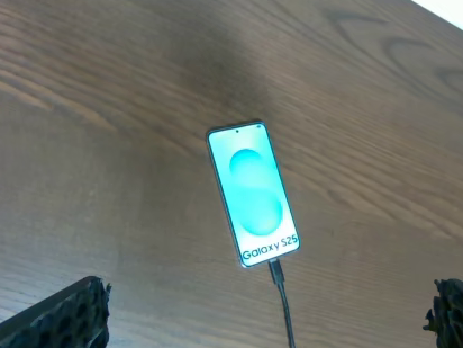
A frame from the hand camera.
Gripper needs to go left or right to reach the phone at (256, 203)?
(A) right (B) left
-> (B)
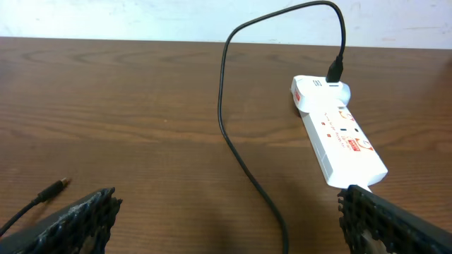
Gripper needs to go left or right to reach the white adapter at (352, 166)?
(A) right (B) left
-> (A)
